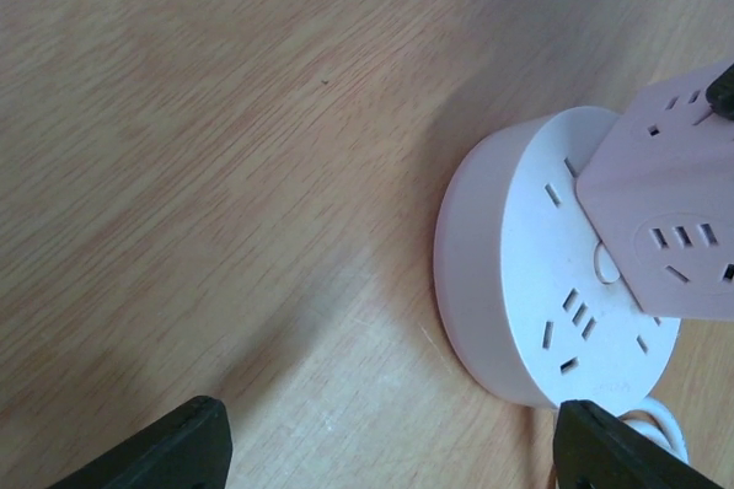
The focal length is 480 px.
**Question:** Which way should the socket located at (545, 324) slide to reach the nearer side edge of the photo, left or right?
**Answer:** right

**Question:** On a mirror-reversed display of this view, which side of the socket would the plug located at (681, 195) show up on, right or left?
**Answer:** left

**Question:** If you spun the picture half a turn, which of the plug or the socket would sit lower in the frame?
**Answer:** the plug

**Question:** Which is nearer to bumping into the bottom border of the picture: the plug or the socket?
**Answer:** the socket

